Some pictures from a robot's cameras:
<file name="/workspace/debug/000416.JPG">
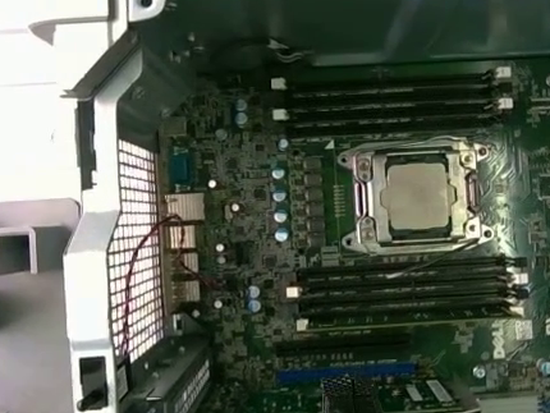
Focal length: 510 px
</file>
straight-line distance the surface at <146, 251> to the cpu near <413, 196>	16.9 cm
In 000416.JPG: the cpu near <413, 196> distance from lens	32.7 cm
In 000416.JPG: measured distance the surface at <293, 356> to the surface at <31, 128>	24.6 cm
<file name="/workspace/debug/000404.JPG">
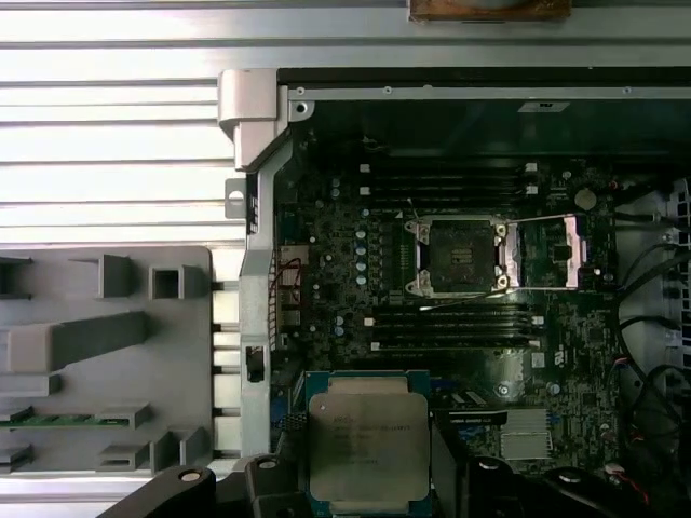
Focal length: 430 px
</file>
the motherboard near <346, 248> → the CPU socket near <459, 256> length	10.3 cm
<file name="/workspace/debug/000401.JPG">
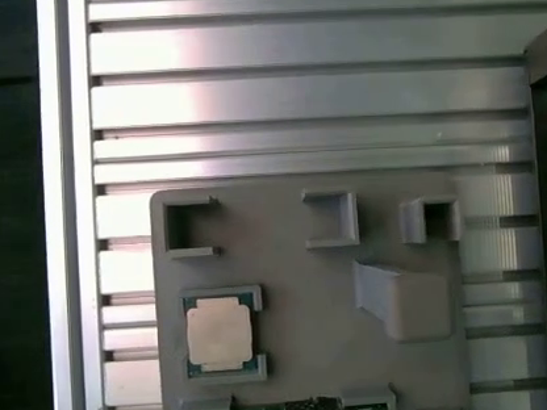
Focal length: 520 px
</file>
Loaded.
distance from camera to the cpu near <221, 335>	35.1 cm
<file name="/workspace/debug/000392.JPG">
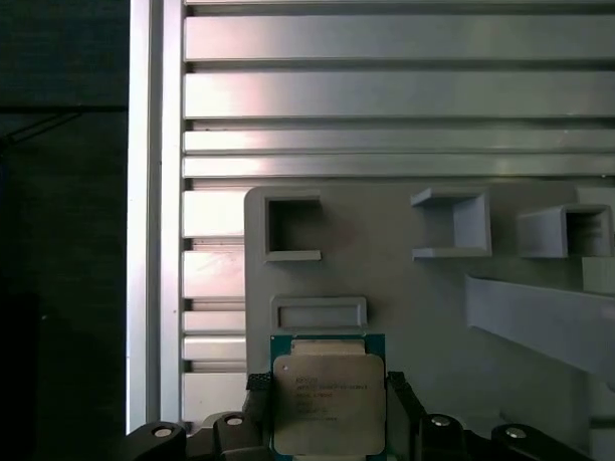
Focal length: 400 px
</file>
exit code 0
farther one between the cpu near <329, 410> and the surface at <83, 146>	The surface at <83, 146>
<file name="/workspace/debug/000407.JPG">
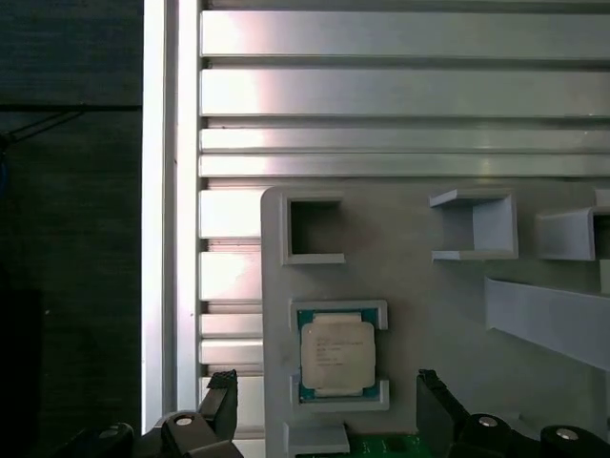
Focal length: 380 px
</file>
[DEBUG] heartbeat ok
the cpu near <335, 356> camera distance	22.1 cm
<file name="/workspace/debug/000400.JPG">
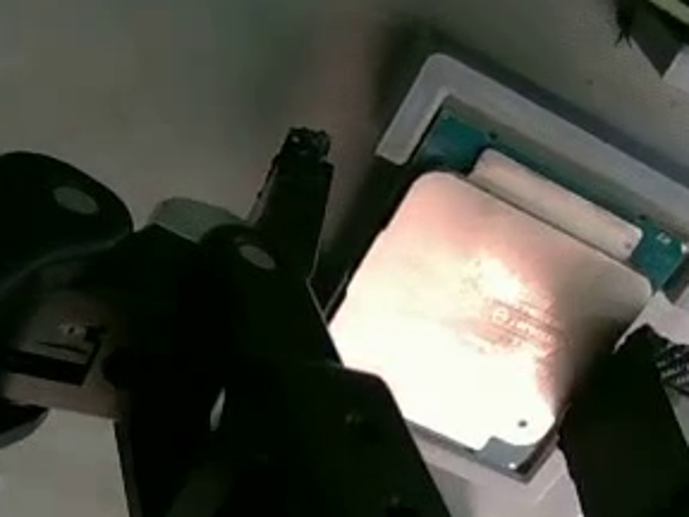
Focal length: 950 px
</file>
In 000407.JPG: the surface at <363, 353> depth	22.1 cm
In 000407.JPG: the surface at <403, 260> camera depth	23.9 cm
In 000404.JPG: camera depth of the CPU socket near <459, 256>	38.8 cm
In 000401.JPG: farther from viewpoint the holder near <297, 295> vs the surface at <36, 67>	The surface at <36, 67>
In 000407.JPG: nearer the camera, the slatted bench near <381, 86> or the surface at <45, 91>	The slatted bench near <381, 86>
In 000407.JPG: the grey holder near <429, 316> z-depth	23.8 cm
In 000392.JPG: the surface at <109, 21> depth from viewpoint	114.4 cm
